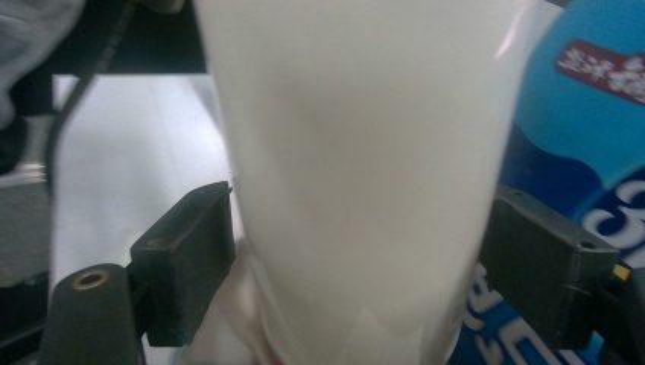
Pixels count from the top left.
between the spot at (157, 29) and the spot at (604, 25) which is further from camera
Tell me briefly. -> It would be the spot at (157, 29).
Depth to the blue snack bag near (584, 152), please. (Unit: inches) Roughly is fine. Tell me briefly. -> The camera is 5 inches from the blue snack bag near (584, 152).
What distance separates the spot at (522, 133) from the camera in inches? Roughly is fine. Tell me briefly. -> Looks like 6 inches.
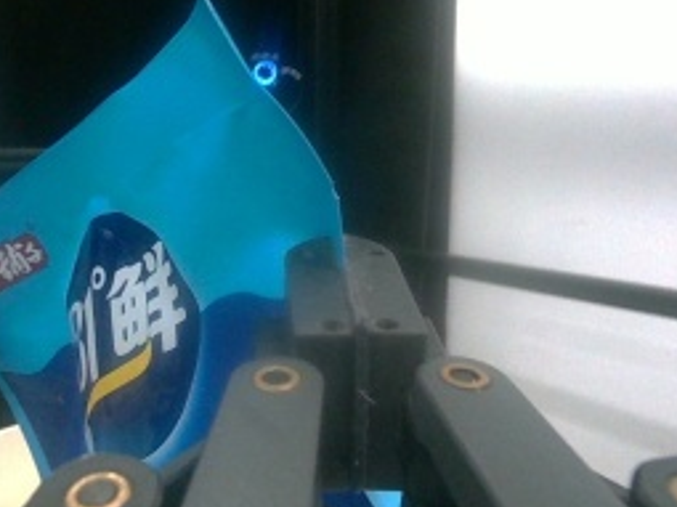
between the spot at (9, 91) and the blue pouch near (160, 293) which is further from camera
Tell me briefly. -> It would be the spot at (9, 91).
Depth to the spot at (540, 134), please. (Unit: inches) Roughly is fine. Tell me briefly. -> The camera is 63 inches from the spot at (540, 134).
What distance separates the spot at (566, 6) from the camera in inches? Roughly is fine. Tell me briefly. -> Looks like 59 inches.
